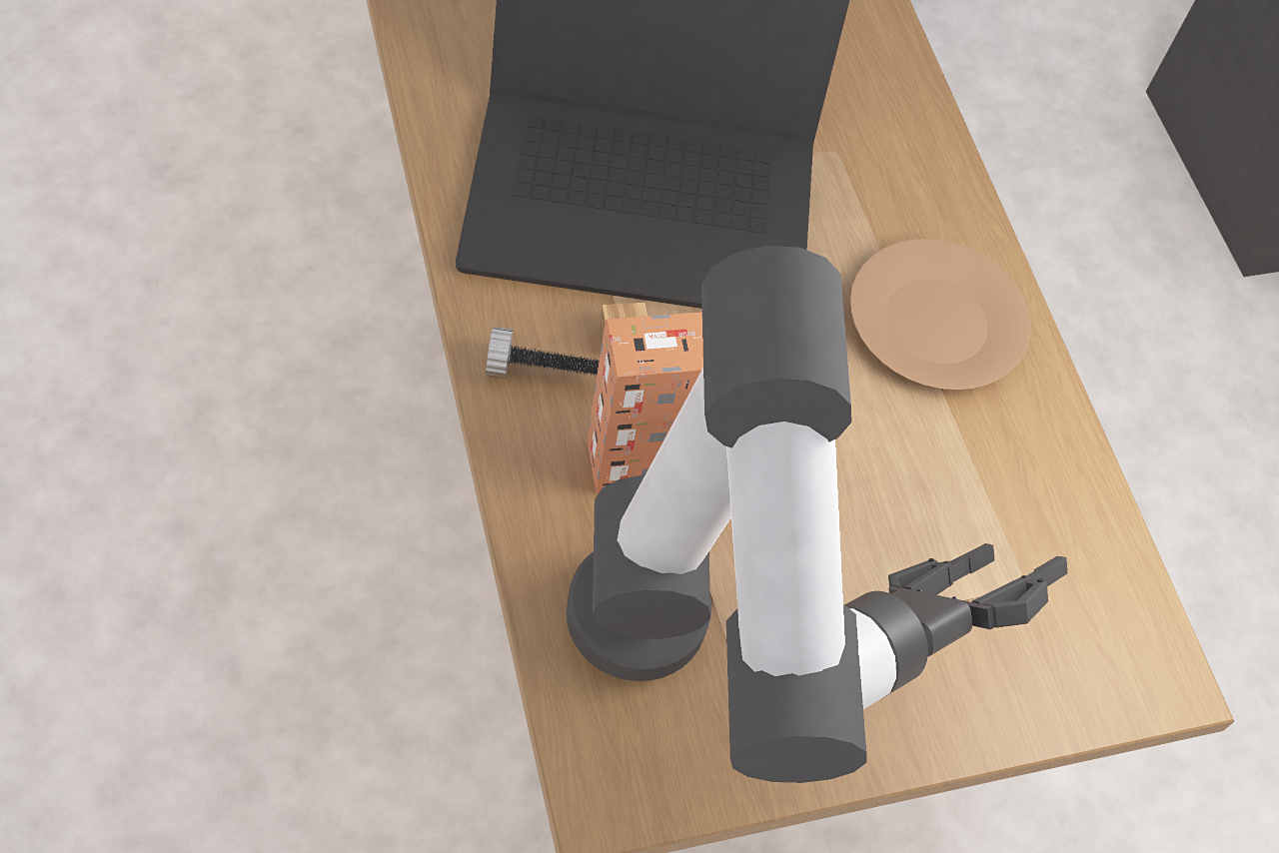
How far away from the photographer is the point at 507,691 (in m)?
2.042

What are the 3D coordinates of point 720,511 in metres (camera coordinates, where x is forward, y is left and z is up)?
(1.196, -0.061, -0.064)

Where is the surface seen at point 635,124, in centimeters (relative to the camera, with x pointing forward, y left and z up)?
(172.5, 0.5, 32.5)

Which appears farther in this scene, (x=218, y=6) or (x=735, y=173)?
(x=218, y=6)

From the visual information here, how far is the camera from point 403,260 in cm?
237.2

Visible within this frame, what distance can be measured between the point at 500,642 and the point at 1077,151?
128.4 cm

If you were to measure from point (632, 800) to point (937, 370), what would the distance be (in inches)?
21.34

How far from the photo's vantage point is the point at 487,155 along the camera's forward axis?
5.513 feet

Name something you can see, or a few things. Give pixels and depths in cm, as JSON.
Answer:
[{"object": "bolt", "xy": [510, 354], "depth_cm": 153.3}]

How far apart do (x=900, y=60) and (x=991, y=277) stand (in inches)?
12.64

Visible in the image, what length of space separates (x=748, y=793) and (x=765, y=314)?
509 millimetres

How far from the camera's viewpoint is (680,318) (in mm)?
1365

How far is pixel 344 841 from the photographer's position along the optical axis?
192.2 centimetres

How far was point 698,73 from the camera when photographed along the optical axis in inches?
66.38

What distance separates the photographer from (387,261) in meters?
2.368

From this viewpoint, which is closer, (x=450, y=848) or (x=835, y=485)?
(x=835, y=485)

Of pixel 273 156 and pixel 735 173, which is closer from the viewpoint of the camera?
pixel 735 173

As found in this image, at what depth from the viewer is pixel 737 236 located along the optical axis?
1.661 m
